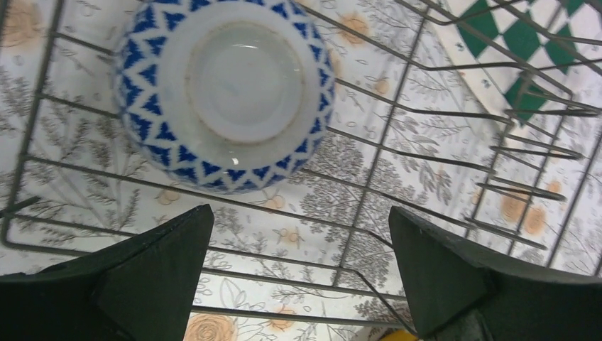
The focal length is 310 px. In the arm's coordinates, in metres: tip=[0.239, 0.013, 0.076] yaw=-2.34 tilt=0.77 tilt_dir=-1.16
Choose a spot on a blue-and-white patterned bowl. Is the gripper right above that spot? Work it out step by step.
Blue-and-white patterned bowl: pixel (224, 84)
Spot straight below the gripper: (265, 184)
Gap right in the image ≈ -0.034 m
Gap up in the image ≈ 0.058 m
Image right, in the arm's axes = (cos(yaw), sin(yaw)) = (cos(-2.34), sin(-2.34)) = (-0.696, -0.718)
Image up, in the arm's axes = (-sin(yaw), cos(yaw)) = (0.718, -0.696)
Move = gap right × image right + gap up × image up = -0.034 × (-0.696, -0.718) + 0.058 × (0.718, -0.696) = (0.065, -0.016) m
Target = tip + move = (0.239, 0.013) + (0.065, -0.016) = (0.304, -0.003) m
Distance to move = √(0.065² + (-0.016)²) = 0.067 m
Lined up (within 0.02 m)? 0.067 ≥ 0.02, so no
